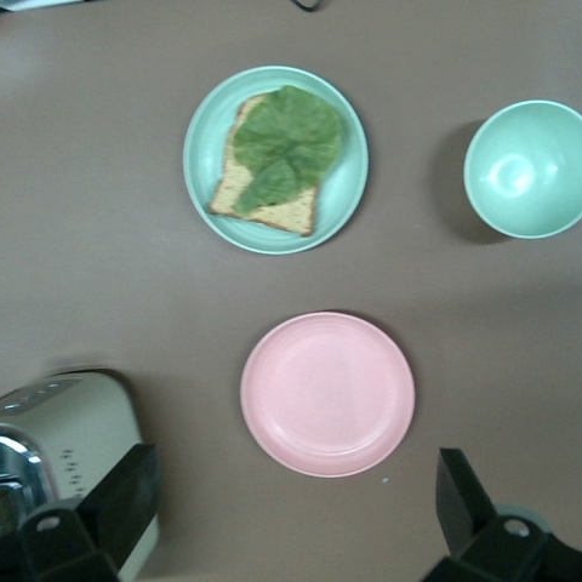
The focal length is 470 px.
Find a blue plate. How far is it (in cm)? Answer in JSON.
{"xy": [340, 197], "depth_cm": 52.3}
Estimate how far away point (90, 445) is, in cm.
47.3
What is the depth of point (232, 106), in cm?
51.5
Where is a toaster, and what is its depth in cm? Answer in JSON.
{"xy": [35, 448], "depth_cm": 41.1}
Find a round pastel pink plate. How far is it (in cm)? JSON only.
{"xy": [326, 381], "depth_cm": 56.0}
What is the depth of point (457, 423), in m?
0.561
